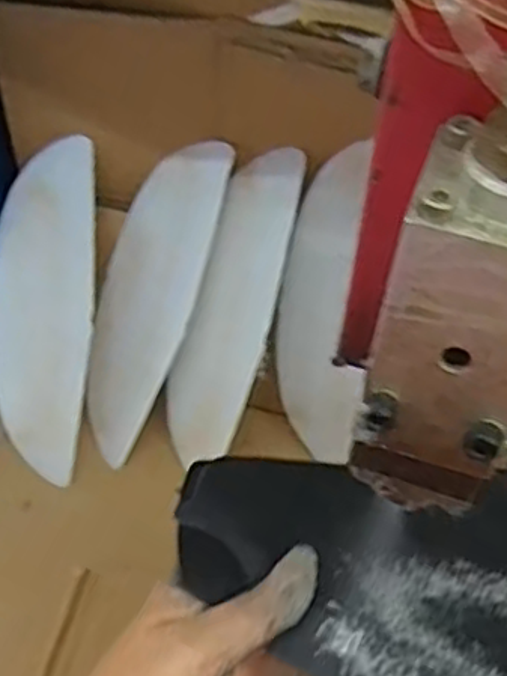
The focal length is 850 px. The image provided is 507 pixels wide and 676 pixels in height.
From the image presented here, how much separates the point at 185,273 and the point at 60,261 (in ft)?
0.265

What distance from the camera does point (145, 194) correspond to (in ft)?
1.846

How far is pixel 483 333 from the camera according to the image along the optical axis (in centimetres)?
17.0

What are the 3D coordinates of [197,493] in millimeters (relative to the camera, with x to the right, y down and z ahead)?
(-23, 64, 342)

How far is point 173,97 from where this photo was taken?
1.738 ft

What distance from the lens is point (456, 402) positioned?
7.24 inches

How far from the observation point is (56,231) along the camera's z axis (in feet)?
1.820

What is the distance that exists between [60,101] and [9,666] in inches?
13.42

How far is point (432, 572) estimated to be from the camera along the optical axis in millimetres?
322

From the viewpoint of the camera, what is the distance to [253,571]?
1.040 ft

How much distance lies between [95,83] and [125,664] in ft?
1.177

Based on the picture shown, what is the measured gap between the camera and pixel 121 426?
578mm

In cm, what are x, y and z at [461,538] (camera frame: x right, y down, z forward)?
(8.4, 8.1, 33.3)

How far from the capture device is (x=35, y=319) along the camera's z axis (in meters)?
0.567

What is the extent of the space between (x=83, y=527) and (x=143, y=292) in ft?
0.526

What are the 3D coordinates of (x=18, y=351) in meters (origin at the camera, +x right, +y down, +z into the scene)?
(-0.157, 0.011, 0.572)
